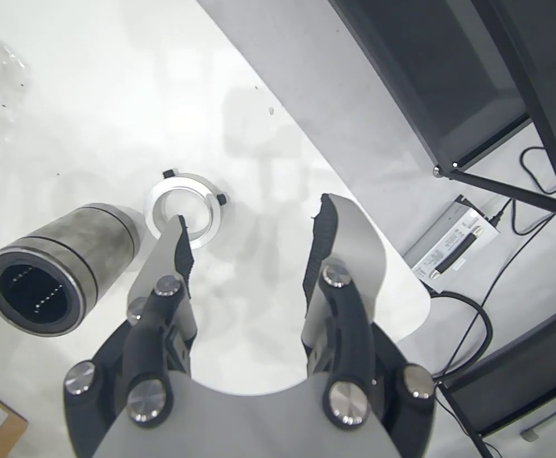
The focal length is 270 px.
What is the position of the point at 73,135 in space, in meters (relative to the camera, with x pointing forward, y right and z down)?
(0.152, -0.130, -0.059)

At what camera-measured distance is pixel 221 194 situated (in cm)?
17.2

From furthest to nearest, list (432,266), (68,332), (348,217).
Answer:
(432,266) → (68,332) → (348,217)

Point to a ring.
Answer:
(187, 211)

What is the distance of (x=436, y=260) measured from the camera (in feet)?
2.649

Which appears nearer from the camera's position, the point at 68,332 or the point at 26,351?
the point at 68,332

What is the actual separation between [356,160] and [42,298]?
0.744 meters

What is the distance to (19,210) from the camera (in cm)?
16.7

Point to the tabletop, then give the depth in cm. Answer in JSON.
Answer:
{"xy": [95, 9], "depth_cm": 12.8}

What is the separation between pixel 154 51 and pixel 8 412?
1.211 ft

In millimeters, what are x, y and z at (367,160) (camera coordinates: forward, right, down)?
(753, 245, -192)

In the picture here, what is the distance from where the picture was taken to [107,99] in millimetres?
146

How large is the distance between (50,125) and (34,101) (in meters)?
0.017

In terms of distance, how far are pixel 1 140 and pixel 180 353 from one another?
19.5 centimetres

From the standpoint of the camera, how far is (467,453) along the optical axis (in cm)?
122.7

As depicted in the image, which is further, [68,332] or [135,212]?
[135,212]

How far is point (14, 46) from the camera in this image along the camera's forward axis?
0.130 meters

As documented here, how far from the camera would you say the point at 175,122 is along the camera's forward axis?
0.154 metres

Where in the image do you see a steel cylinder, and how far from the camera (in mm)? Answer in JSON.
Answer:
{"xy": [63, 270], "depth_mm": 111}

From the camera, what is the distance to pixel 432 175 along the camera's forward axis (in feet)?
2.546
